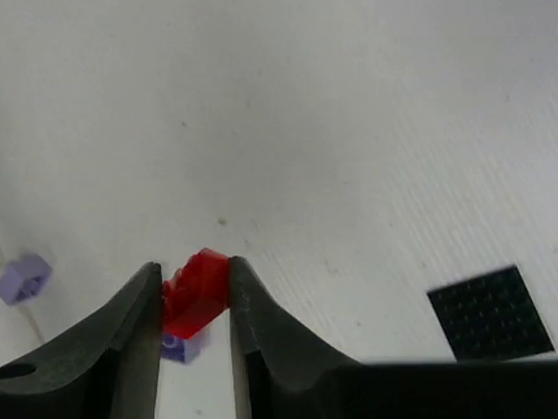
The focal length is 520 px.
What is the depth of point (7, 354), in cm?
45.7
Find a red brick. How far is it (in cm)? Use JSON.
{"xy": [196, 287], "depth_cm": 11.8}
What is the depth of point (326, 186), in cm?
30.7
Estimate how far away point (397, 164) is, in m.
0.29
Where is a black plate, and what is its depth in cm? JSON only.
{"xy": [491, 313], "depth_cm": 27.3}
